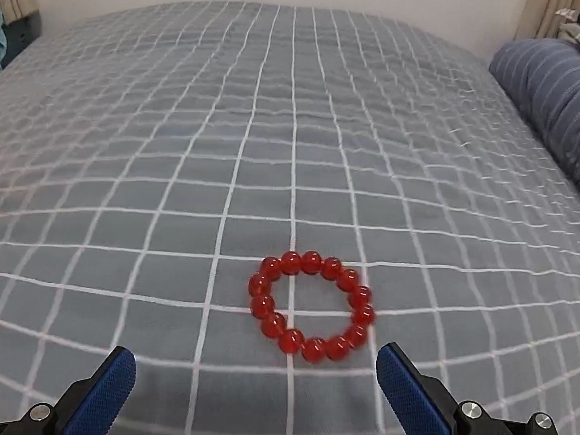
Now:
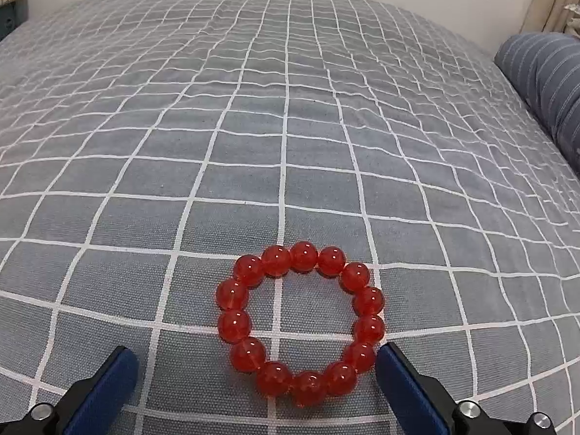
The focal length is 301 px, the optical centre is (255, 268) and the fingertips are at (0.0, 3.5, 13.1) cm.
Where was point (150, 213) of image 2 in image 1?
[194, 226]
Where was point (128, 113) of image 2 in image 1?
[161, 140]
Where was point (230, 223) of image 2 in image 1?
[256, 233]
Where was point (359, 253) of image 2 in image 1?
[352, 255]
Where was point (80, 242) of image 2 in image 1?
[139, 249]
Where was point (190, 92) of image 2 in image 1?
[213, 120]
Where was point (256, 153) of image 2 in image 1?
[272, 177]
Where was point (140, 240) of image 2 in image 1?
[188, 247]
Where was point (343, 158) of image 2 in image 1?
[340, 179]
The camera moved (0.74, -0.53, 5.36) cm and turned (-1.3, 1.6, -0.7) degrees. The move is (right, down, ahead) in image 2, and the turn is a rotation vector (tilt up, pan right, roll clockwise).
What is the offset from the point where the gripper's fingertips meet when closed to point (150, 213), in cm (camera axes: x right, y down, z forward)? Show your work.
Match in image 1: (194, 226)
Lens distortion: too large to triangulate
Depth by eye: about 15.1 cm
Right of the camera: about -5.6 cm
Down from the camera: about -2.9 cm
From the fingertips = (right, down, depth) - fingertips = (-5.6, -2.9, 15.1) - (0.0, 3.5, 13.1) = (-5.6, -6.4, 2.0) cm
If I closed now, would that point be between the fingertips? no
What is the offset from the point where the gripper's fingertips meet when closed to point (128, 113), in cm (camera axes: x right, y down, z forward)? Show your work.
Match in image 1: (161, 140)
Lens distortion: too large to triangulate
Depth by eye: about 21.6 cm
Right of the camera: about -10.9 cm
Down from the camera: about -13.2 cm
From the fingertips = (right, down, depth) - fingertips = (-10.9, -13.2, 21.6) - (0.0, 3.5, 13.1) = (-10.9, -16.7, 8.5) cm
If I closed now, would that point be between the fingertips? no
